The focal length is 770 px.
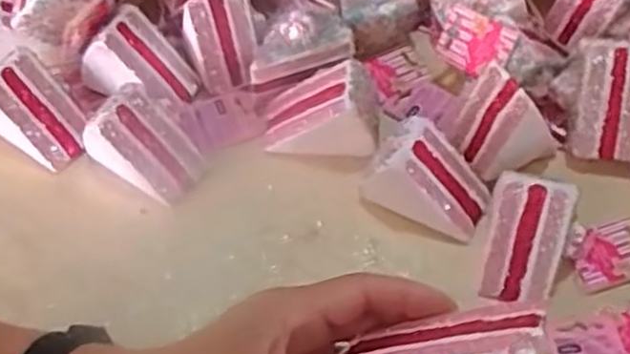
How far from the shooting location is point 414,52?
0.679m

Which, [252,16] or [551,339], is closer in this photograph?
[551,339]

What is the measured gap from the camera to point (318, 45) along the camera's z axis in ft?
2.045

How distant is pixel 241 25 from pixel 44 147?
0.187 m

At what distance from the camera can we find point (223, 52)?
631mm

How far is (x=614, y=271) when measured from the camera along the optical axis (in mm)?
569

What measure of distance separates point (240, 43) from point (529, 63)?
0.761ft

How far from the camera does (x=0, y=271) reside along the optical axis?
582 mm

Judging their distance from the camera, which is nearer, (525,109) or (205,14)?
(525,109)

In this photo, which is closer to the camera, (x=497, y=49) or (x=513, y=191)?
(x=513, y=191)

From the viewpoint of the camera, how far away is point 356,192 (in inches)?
23.44

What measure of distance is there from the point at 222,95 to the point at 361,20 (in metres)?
0.133

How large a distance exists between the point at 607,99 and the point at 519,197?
0.120 m

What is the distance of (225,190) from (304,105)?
0.302 feet

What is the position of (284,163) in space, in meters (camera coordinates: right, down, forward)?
(-0.024, -0.011, 0.615)

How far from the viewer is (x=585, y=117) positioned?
602 mm

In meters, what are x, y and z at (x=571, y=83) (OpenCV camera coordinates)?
(0.203, -0.074, 0.610)

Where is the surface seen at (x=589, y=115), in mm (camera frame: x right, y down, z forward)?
(214, -48, 600)

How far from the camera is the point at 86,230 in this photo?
0.593 metres

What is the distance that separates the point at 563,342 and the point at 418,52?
282 mm

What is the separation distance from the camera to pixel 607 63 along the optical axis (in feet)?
1.938
